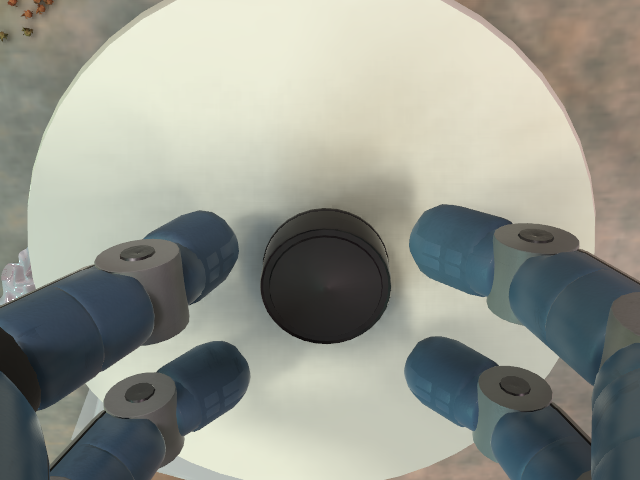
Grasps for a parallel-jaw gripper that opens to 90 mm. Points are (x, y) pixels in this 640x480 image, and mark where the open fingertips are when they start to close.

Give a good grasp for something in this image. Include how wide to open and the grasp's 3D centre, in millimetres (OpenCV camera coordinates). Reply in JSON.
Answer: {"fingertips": [[230, 271], [426, 270]], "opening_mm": 59, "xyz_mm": [2, 9, 158]}

